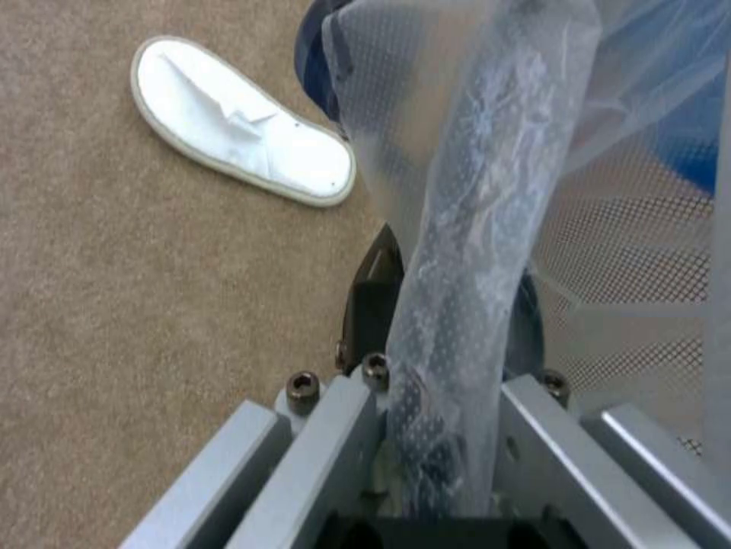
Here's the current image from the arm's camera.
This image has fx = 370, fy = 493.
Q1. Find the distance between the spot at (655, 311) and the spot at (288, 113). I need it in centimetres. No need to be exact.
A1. About 41 centimetres.

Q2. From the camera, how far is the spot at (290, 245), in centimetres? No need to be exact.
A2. Somewhere near 44 centimetres.

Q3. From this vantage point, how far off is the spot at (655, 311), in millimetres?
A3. Roughly 193 millimetres from the viewpoint.

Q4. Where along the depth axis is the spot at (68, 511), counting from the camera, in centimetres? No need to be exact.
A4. I'd say 31 centimetres.

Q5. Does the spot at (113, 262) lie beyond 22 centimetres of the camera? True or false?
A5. true

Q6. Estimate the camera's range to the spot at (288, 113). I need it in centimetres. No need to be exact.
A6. The depth is 47 centimetres.

